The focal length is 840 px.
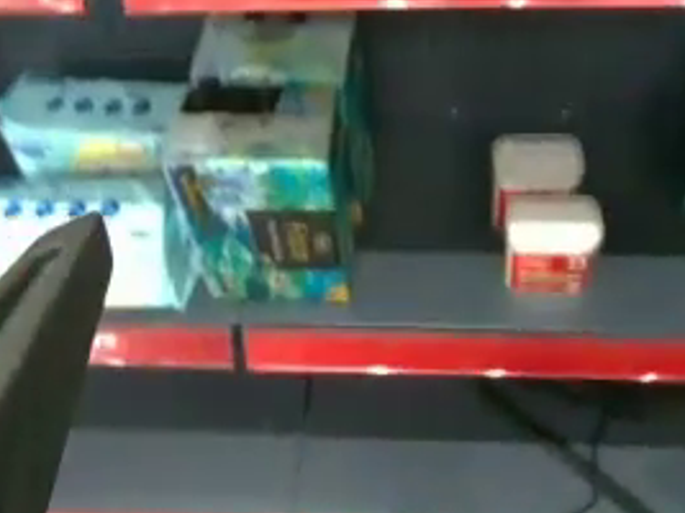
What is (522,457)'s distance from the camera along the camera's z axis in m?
1.10

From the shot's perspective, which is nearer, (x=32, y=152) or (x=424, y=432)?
(x=32, y=152)

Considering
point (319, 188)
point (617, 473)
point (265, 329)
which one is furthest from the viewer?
point (617, 473)

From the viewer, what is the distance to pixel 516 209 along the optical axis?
29.80 inches

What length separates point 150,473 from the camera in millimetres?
1160

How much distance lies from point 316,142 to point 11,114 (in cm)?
33.0

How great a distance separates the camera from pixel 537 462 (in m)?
1.10

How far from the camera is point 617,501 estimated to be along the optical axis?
1055 millimetres

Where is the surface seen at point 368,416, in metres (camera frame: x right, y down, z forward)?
(0.037, 0.224, 1.148)

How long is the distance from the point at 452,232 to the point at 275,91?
249 mm

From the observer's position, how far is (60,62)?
2.916ft

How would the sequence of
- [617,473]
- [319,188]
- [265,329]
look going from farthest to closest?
[617,473], [265,329], [319,188]

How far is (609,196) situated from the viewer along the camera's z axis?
85.4cm

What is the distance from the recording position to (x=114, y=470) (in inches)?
46.06

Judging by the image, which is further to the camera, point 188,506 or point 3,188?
point 188,506

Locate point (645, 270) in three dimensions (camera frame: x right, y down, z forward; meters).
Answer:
(0.296, 0.015, 0.800)

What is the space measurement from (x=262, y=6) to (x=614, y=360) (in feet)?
1.55

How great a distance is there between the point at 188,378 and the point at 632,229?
0.67 metres

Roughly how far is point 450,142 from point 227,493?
57.1 centimetres

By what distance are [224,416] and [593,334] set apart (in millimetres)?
597

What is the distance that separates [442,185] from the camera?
0.88 m

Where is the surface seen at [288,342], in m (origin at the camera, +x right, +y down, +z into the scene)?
(-0.050, 0.083, 0.798)

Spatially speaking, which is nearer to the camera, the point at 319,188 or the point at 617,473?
the point at 319,188
